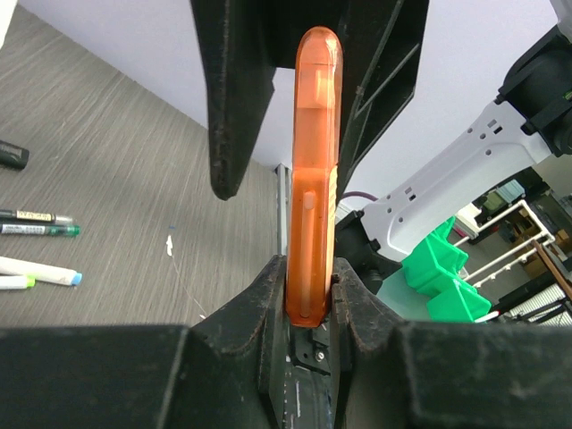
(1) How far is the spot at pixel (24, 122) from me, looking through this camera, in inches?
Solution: 16.4 inches
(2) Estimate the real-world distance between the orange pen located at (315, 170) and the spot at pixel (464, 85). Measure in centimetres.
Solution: 66.0 centimetres
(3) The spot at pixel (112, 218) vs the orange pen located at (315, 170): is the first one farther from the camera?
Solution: Yes
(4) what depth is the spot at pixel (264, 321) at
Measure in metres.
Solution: 0.083 metres
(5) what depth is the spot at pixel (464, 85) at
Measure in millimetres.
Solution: 651 millimetres
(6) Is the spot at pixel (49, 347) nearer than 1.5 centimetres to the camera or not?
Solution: No
